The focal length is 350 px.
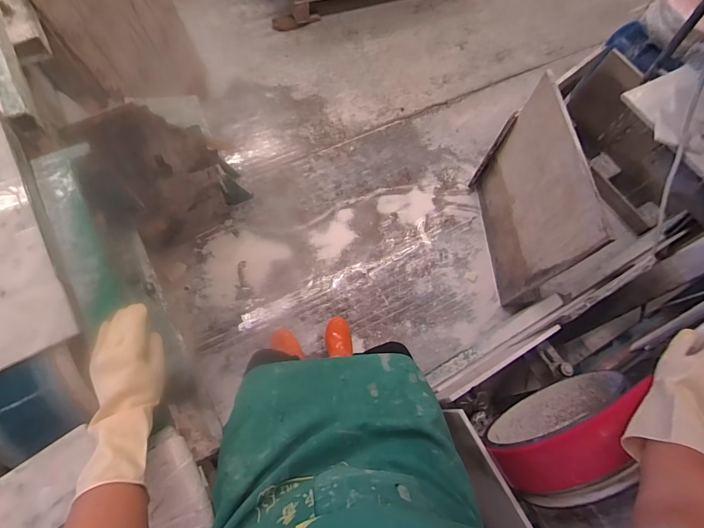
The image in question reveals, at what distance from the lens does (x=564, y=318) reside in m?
0.739

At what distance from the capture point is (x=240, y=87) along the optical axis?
1.639 meters

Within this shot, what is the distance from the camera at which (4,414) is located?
0.486m

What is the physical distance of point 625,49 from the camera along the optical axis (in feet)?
4.518

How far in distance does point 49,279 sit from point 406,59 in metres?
1.804

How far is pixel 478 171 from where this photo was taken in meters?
1.443

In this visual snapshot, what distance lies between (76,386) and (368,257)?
101.6 centimetres

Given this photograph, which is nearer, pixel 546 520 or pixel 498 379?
pixel 546 520

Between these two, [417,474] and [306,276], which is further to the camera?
[306,276]

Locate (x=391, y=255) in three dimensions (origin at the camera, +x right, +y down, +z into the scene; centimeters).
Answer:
(15.6, -3.4, 139.7)

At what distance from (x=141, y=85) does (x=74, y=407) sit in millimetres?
1180

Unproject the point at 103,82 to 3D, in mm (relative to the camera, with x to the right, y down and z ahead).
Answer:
(-772, -566, 1091)

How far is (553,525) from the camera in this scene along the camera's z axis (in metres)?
0.547

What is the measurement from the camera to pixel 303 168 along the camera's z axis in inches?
60.45

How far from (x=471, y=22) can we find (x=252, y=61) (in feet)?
3.943

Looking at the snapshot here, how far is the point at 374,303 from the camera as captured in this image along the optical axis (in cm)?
132.8

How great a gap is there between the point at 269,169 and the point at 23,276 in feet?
3.157

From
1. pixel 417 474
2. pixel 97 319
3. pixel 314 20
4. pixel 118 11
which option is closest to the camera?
pixel 417 474

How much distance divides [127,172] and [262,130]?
80.5 centimetres

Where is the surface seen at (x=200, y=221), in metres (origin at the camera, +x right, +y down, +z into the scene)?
(-0.568, -0.158, 1.310)

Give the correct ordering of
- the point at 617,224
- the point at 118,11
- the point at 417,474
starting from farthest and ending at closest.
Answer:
the point at 617,224
the point at 118,11
the point at 417,474

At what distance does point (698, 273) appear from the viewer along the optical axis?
776mm

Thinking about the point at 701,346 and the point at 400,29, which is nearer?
the point at 701,346
